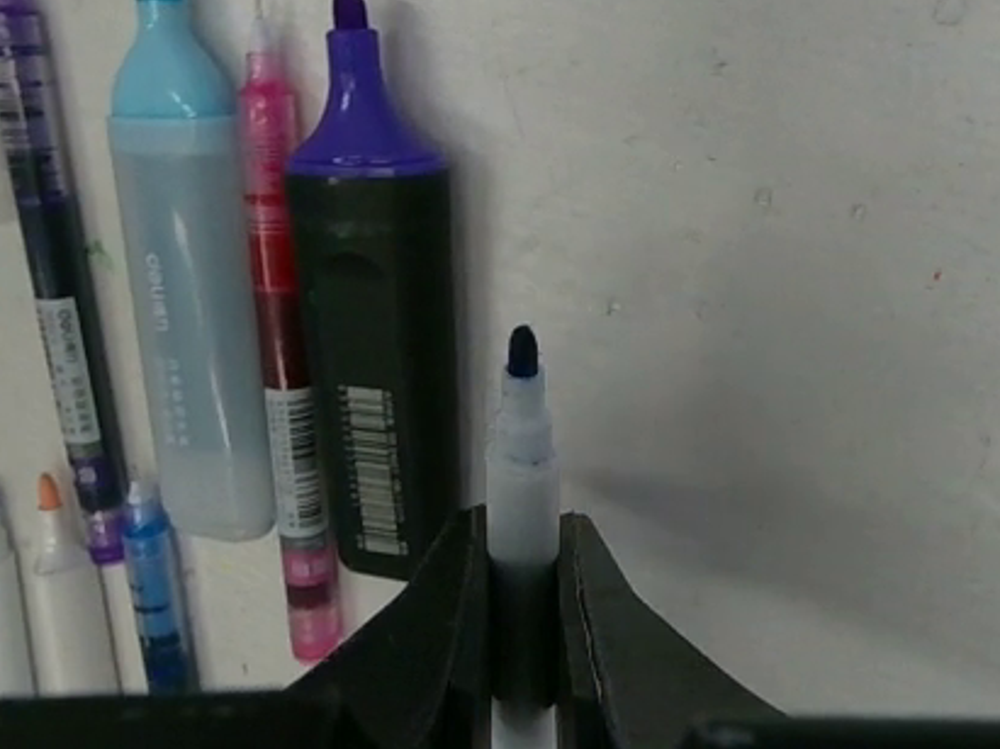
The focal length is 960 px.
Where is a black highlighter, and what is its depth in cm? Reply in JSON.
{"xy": [388, 375], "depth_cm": 15.4}
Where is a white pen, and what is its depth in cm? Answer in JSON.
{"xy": [521, 436], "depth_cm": 11.4}
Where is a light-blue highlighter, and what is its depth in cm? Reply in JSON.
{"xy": [190, 314], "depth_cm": 16.4}
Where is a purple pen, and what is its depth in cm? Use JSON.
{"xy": [52, 254], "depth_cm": 17.6}
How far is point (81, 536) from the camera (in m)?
0.206
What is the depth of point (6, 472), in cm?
21.0
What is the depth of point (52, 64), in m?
0.171
